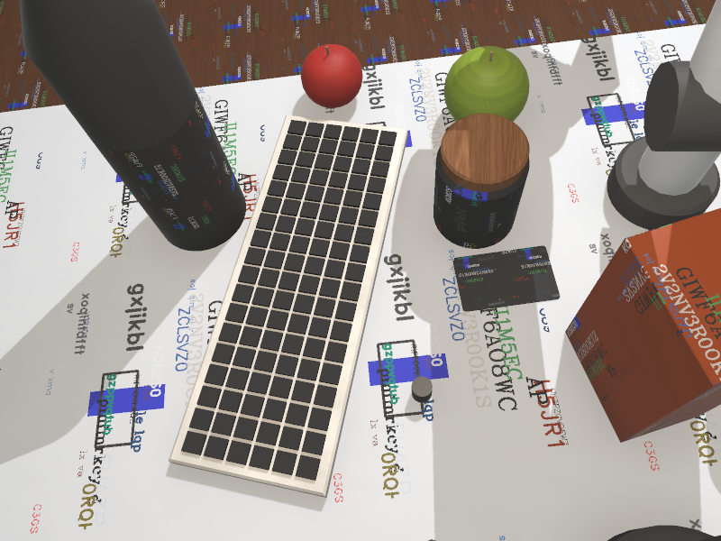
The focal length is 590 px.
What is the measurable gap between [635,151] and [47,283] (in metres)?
0.566

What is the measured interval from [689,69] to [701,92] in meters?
0.020

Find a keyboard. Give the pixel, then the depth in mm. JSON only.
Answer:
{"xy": [296, 309], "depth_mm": 519}

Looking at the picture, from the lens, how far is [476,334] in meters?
0.514

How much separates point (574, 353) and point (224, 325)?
0.982 feet

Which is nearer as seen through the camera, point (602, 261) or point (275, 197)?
point (602, 261)

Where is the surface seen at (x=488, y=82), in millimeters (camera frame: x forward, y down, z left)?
(547, -173, -117)

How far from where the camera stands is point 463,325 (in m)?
0.519

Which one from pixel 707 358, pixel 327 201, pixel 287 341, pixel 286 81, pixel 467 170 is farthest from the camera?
pixel 286 81

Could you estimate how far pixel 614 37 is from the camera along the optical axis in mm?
653

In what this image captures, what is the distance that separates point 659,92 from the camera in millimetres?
462

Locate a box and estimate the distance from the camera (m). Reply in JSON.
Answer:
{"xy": [655, 327], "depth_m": 0.360}

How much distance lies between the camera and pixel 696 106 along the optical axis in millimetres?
427

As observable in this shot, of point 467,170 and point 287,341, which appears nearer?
point 467,170

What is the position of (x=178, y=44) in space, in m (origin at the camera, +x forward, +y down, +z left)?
(1.570, -0.596, 0.479)

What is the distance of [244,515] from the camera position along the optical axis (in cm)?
46.4

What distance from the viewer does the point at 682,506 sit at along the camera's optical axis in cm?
44.1

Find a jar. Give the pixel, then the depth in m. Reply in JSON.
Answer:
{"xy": [479, 179], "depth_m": 0.457}

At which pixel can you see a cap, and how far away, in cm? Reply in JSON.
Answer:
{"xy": [422, 389], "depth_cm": 47.6}

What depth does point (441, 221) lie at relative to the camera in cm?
53.6

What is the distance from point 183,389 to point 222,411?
0.049m
